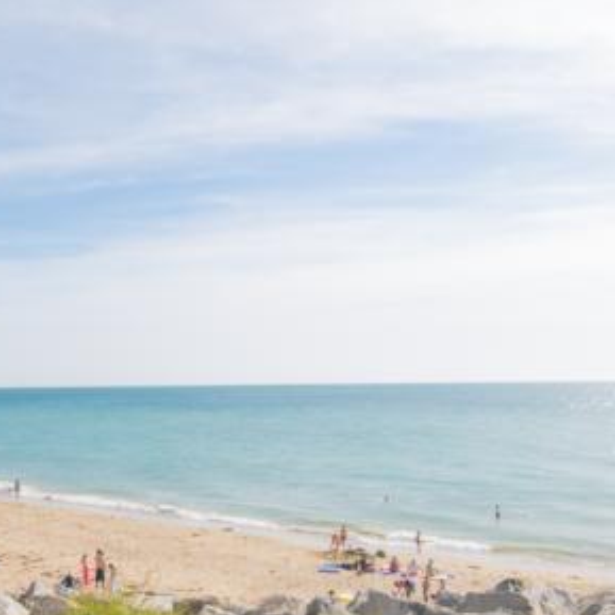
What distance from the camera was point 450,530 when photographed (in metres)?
42.7

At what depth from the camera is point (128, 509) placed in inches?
1944

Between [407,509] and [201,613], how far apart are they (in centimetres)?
3749

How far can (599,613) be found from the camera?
15.6m

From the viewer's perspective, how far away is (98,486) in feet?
198

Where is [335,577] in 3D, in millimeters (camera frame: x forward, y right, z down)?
(31335, 1016, 10021)

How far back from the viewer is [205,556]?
3460 cm

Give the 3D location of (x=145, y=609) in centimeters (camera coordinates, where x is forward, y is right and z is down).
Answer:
(1193, -227, 427)

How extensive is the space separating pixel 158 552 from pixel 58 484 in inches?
1144

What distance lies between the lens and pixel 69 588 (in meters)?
26.3

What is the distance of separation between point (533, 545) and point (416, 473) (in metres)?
26.5

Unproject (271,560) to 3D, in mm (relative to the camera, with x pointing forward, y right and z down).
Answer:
(34225, -1450, 10238)

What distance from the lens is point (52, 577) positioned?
30.4 m

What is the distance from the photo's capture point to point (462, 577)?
31.0 metres
